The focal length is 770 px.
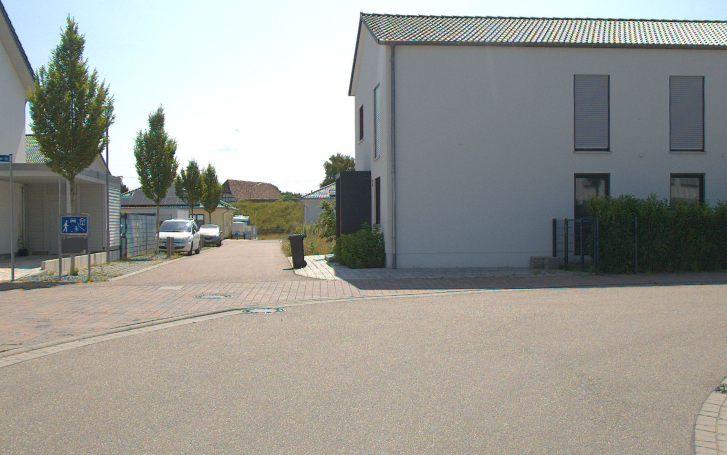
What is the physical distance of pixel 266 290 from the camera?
16.2m

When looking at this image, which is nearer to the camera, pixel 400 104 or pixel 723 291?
pixel 723 291

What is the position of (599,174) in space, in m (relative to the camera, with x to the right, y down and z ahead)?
(6.79, -1.45, 22.18)

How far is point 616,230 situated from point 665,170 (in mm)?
4282

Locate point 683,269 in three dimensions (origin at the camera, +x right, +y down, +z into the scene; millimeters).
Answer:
(7975, 1014, 19307)

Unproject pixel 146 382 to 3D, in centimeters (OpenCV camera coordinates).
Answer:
(-207, 141, 731)

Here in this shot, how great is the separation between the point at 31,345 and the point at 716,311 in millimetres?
10626

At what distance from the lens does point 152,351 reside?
29.7ft

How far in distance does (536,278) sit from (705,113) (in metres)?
8.39

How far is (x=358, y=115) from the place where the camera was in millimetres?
28691

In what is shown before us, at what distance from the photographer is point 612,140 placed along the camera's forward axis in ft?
72.0

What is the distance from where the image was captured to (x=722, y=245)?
19743 millimetres

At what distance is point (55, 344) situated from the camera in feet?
30.8

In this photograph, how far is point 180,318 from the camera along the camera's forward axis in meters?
12.0

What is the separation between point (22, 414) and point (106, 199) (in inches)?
963

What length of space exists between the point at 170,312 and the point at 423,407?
23.7 ft

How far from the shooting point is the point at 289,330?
1083 centimetres

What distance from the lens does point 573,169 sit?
72.2 feet

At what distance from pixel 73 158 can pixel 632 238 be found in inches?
565

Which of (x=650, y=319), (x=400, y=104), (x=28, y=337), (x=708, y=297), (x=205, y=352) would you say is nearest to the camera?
(x=205, y=352)

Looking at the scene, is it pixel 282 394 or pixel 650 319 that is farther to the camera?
pixel 650 319

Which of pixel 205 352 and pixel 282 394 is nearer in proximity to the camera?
pixel 282 394

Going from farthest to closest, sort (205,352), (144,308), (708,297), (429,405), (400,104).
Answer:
(400,104) → (708,297) → (144,308) → (205,352) → (429,405)
